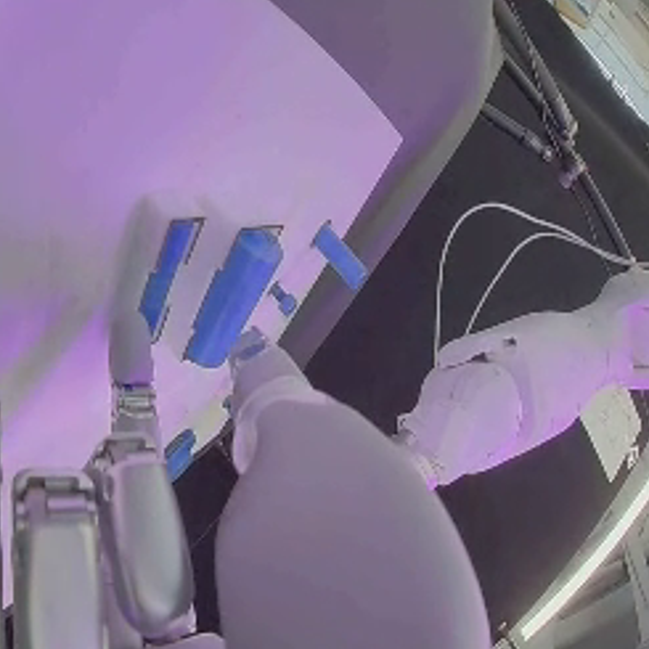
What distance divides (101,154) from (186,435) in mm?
283

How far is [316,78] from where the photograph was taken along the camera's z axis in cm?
16.1

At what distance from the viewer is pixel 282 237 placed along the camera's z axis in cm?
23.2

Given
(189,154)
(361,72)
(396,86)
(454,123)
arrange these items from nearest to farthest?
1. (189,154)
2. (361,72)
3. (396,86)
4. (454,123)

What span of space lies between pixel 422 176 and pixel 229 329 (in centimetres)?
49.5

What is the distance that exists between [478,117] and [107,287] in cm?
76.9

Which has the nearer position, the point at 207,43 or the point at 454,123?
the point at 207,43

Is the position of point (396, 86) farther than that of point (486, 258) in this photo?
No

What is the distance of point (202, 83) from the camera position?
0.105 meters

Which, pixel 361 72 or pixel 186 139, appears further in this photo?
pixel 361 72

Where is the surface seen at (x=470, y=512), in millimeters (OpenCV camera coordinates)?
(465, 416, 1019)

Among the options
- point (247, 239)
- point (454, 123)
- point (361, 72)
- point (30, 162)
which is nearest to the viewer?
point (30, 162)

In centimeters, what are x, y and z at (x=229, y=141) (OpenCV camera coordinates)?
(-3.3, -5.8, 13.4)

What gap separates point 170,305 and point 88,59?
8.9cm

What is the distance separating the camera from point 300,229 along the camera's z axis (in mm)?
253

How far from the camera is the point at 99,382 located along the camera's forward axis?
144mm

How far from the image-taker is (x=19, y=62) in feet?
0.171

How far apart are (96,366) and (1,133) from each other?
10.1 cm

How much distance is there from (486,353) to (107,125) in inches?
14.52

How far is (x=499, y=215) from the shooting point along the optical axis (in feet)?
2.391

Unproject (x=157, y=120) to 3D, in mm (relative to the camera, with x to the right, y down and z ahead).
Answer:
(-46, -52, 98)

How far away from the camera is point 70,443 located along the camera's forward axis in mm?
146

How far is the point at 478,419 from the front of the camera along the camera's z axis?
1.094 feet
